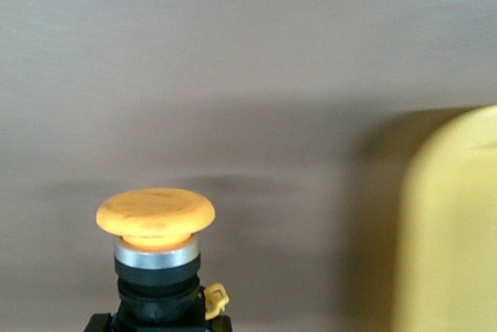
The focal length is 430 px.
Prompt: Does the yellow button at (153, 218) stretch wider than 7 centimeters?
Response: Nope.

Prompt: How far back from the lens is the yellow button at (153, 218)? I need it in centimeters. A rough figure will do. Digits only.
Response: 14

